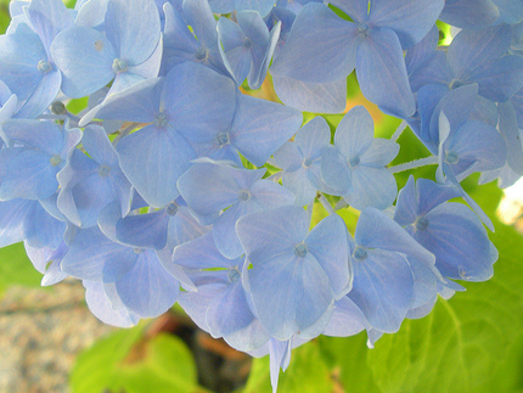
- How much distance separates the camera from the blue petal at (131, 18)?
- ~19.1 cm
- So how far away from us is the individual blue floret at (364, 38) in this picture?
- ~19.6 cm
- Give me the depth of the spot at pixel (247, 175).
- ~19.0 cm
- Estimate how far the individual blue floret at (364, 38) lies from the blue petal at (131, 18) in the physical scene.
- ~5.6 cm
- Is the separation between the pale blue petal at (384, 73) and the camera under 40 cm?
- Yes
